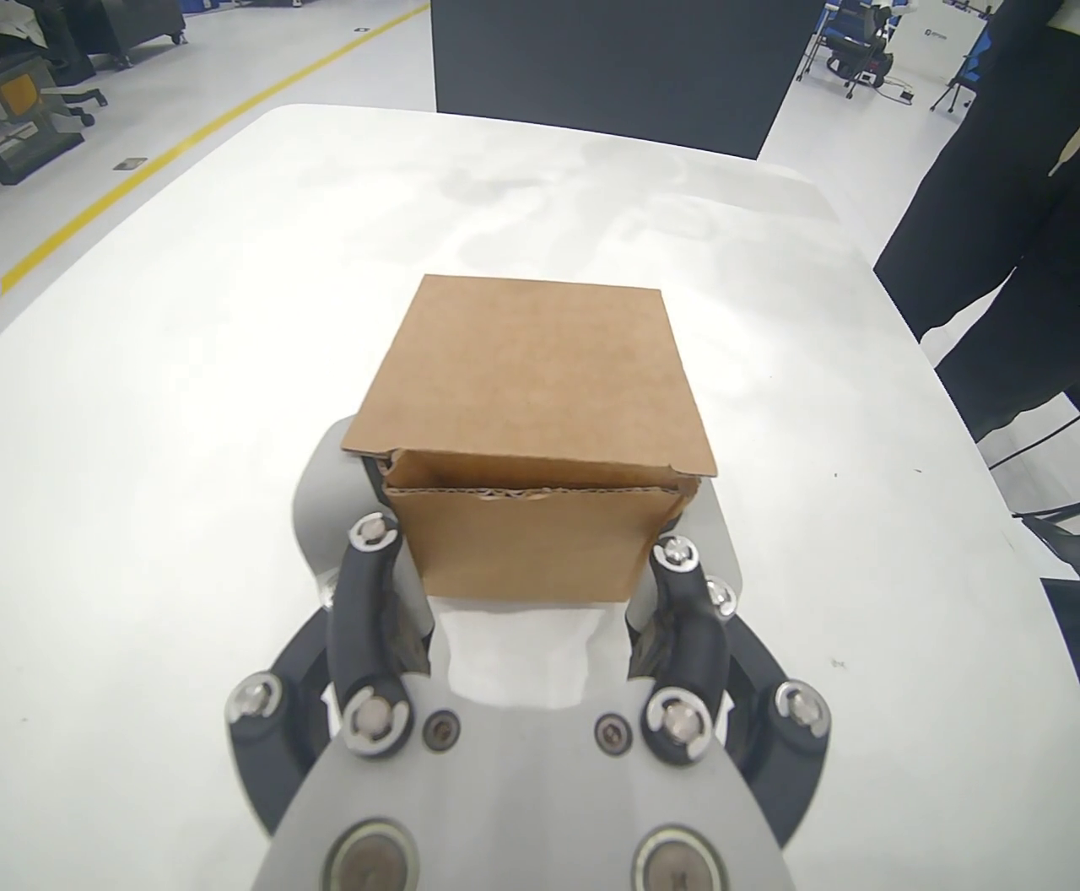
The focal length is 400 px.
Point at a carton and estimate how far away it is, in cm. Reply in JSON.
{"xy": [531, 381], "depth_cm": 10.5}
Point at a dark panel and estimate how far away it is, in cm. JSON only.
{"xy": [609, 67], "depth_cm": 76.8}
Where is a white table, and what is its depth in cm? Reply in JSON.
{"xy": [168, 338], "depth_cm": 22.2}
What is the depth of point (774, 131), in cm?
266.1
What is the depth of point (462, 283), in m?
0.14
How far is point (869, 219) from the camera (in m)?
2.00
